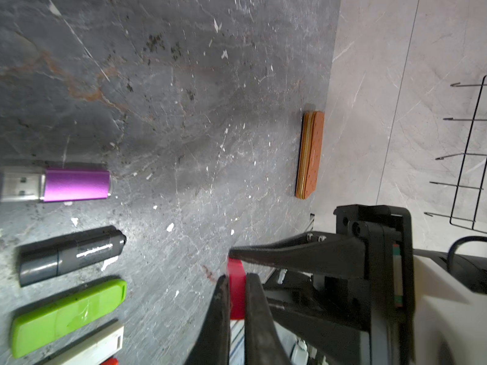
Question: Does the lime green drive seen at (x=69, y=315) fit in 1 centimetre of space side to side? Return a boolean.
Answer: false

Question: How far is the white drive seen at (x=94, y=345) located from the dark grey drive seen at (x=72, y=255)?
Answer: Straight line: 6.8 centimetres.

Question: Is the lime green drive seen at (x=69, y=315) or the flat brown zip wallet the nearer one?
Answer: The lime green drive is nearer.

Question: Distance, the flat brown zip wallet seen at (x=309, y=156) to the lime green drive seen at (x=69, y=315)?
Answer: About 44.6 centimetres.

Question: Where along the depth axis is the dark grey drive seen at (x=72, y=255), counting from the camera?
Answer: Around 12.0 centimetres.

